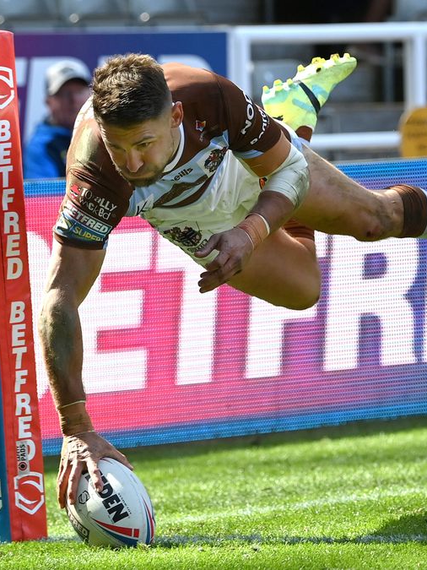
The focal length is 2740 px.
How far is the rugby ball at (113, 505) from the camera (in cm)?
887.5
